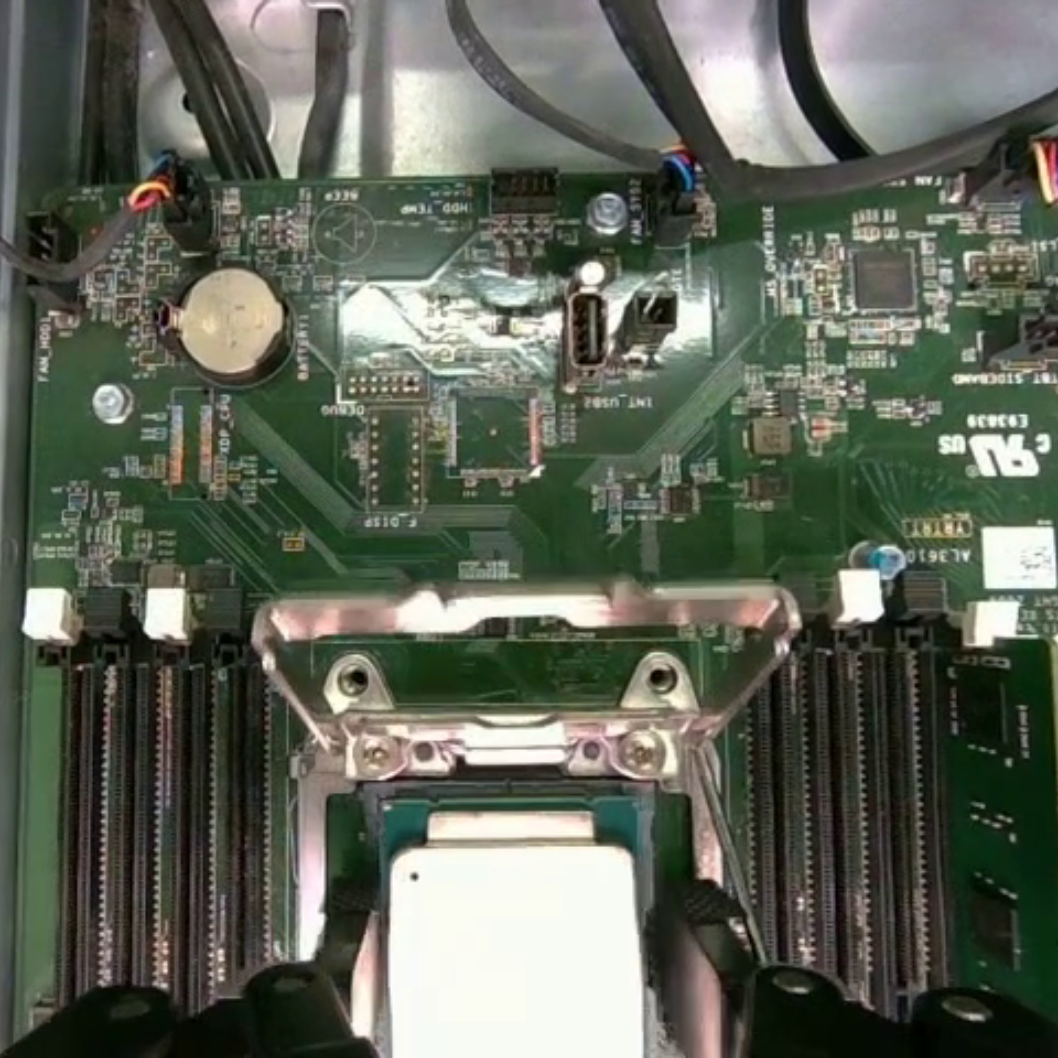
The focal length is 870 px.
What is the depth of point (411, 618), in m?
0.149
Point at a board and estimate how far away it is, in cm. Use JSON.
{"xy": [845, 391], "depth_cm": 16.3}
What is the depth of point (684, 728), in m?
0.155
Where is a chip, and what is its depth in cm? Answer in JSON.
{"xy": [884, 274], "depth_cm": 16.4}
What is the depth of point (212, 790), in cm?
15.9
